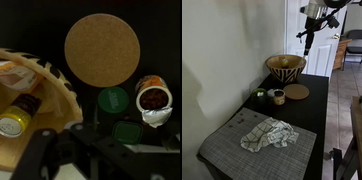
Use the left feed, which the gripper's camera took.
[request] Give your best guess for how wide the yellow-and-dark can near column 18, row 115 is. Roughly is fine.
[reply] Maybe 2 inches.
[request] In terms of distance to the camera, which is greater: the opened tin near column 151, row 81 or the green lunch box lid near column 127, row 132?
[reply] The green lunch box lid.
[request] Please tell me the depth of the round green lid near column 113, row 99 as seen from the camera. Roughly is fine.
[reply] 20 inches from the camera.
